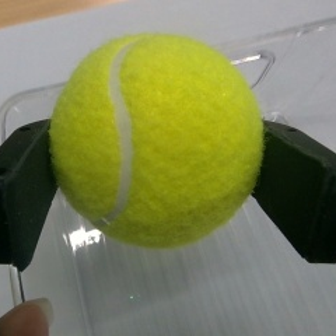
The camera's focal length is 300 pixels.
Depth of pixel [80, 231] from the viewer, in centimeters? Approximately 16.7 centimeters
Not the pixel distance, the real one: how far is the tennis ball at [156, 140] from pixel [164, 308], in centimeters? Approximately 11.1 centimeters
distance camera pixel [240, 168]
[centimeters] Approximately 9.2 centimeters
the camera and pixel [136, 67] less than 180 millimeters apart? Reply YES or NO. YES
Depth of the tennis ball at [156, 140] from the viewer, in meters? Approximately 0.080 meters
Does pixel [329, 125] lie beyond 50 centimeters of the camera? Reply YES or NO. NO
